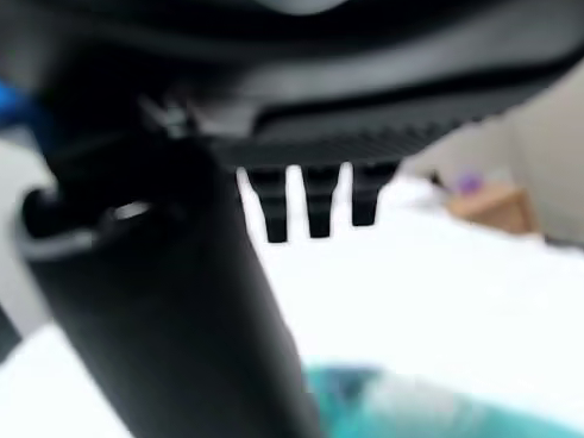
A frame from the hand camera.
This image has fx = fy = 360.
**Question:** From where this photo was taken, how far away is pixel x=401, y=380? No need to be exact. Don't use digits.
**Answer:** Thirty centimetres

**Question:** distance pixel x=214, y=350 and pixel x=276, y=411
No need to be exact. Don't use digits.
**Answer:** Three centimetres

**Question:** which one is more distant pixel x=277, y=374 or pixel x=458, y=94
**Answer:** Pixel x=277, y=374

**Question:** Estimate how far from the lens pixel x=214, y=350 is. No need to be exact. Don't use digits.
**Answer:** Eight centimetres

